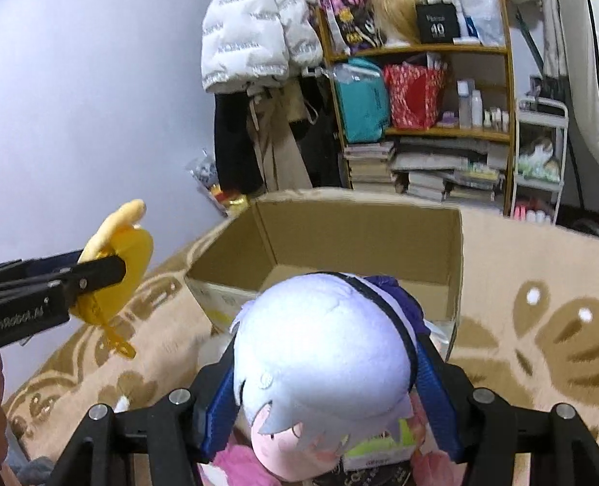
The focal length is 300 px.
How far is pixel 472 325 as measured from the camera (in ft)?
0.901

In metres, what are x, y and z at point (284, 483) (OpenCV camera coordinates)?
(-0.019, 0.200, 0.191)

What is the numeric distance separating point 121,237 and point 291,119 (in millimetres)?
1131

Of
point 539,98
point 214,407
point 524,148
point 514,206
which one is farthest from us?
point 514,206

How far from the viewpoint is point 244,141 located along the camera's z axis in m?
1.154

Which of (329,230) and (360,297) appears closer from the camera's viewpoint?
(360,297)

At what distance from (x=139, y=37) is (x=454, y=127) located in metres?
1.383

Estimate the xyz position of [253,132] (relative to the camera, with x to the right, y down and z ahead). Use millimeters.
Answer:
(-196, -449, 1155)

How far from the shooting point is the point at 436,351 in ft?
0.295

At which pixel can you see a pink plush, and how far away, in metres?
(246,481), 0.161 metres

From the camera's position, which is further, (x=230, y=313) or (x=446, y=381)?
(x=230, y=313)

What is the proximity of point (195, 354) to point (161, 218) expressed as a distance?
3.561ft

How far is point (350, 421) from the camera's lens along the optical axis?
0.081 meters

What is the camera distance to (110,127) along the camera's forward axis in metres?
0.999

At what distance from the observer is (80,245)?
1005mm

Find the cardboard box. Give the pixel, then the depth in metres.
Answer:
(333, 240), 0.349 metres

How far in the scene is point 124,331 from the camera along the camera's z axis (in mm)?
407

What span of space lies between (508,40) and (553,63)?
0.259 meters

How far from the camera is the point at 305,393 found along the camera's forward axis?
7.9 centimetres
